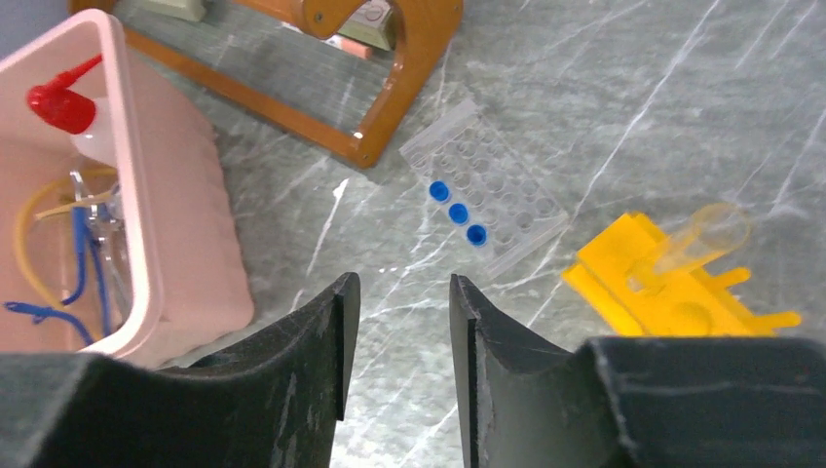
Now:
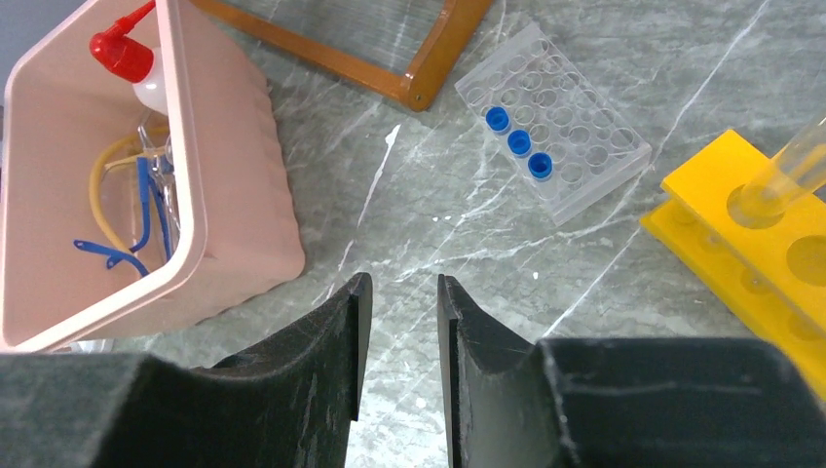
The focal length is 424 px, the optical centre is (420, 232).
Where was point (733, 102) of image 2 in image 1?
[632, 175]
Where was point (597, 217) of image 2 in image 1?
[526, 271]
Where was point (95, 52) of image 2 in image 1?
[33, 104]
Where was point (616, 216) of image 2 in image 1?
[541, 271]
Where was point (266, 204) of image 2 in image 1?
[215, 257]
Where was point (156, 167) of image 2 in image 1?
[93, 216]
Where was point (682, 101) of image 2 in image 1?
[593, 172]
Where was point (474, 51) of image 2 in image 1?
[416, 114]
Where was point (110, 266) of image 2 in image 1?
[38, 321]
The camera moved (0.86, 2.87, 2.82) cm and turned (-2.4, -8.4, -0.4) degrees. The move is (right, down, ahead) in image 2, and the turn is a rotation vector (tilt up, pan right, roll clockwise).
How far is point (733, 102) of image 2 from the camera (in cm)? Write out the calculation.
Same point in image 1: (632, 175)
Lens distortion: small
Without the rotation = (632, 175) rotated by (2.4, 8.4, 0.4) degrees = (719, 153)
Shift in y = 153 - 102 = 51 px
Pixels from centre = 153 - 232 = -79 px
Depth = (focal length * move down - pixels from centre * move ahead) / shift = (424 * 2.87 - (-79) * 2.82) / 51 = (1216.88 - (-222.78)) / 51 = 1439.66 / 51 = 28.2 cm
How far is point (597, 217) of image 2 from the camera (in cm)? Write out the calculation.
Same point in image 1: (526, 271)
Lens distortion: small
Without the rotation = (526, 271) rotated by (2.4, 8.4, 0.4) degrees = (594, 256)
Shift in y = 256 - 217 = 39 px
Pixels from centre = 256 - 232 = 24 px
Depth = (focal length * move down - pixels from centre * move ahead) / shift = (424 * 2.87 - 24 * 2.82) / 39 = (1216.88 - 67.68) / 39 = 1149.2 / 39 = 29.5 cm
